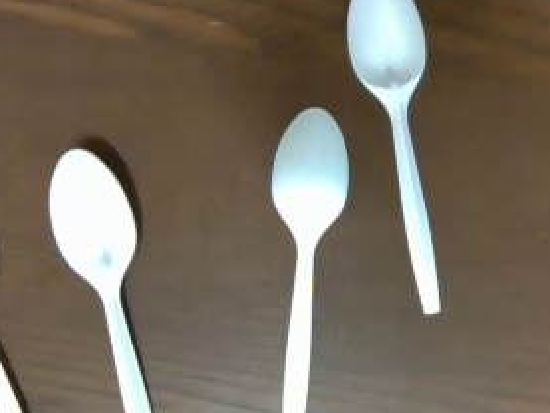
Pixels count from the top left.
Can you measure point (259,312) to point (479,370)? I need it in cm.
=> Approximately 11.3 cm.
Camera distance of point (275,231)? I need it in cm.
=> Estimated at 32.2 cm.
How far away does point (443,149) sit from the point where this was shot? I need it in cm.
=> It's roughly 31.7 cm from the lens.
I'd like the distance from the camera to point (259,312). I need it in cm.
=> I'd say 31.9 cm.
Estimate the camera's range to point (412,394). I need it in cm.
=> The depth is 30.8 cm.
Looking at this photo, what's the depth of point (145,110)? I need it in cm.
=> I'd estimate 33.3 cm.
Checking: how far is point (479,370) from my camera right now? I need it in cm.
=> 30.6 cm or so.
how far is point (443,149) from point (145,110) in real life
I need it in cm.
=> Approximately 14.9 cm.
